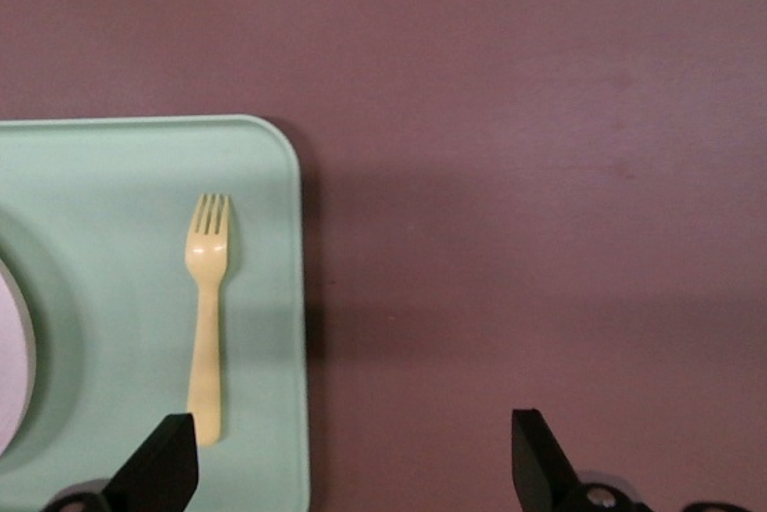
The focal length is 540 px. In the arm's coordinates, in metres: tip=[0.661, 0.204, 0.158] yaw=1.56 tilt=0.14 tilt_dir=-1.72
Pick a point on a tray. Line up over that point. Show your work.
Tray: pixel (83, 204)
Going straight down, the gripper lands at: (406, 301)
Offset right in the image ≈ -0.200 m
Offset up in the image ≈ 0.058 m
Image right, in the arm's axes = (cos(yaw), sin(yaw)) = (cos(1.56), sin(1.56)) = (0.011, 1.000)
Image up, in the arm's axes = (-sin(yaw), cos(yaw)) = (-1.000, 0.011)
Move = offset right × image right + offset up × image up = -0.200 × (0.011, 1.000) + 0.058 × (-1.000, 0.011) = (-0.060, -0.199) m
Target = tip + move = (0.661, 0.204) + (-0.060, -0.199) = (0.601, 0.005) m
Length of the move = √((-0.060)² + (-0.199)²) = 0.208 m
Lined up already (within 0.02 m)? 0.208 ≥ 0.02, so no
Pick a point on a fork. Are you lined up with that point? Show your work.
Fork: pixel (210, 228)
Going straight down, the gripper lands at: (406, 301)
Offset right in the image ≈ -0.115 m
Offset up in the image ≈ 0.044 m
Image right, in the arm's axes = (cos(yaw), sin(yaw)) = (cos(1.56), sin(1.56)) = (0.011, 1.000)
Image up, in the arm's axes = (-sin(yaw), cos(yaw)) = (-1.000, 0.011)
Move = offset right × image right + offset up × image up = -0.115 × (0.011, 1.000) + 0.044 × (-1.000, 0.011) = (-0.045, -0.115) m
Target = tip + move = (0.661, 0.204) + (-0.045, -0.115) = (0.616, 0.089) m
Length of the move = √((-0.045)² + (-0.115)²) = 0.123 m
Lined up (within 0.02 m)? 0.123 ≥ 0.02, so no
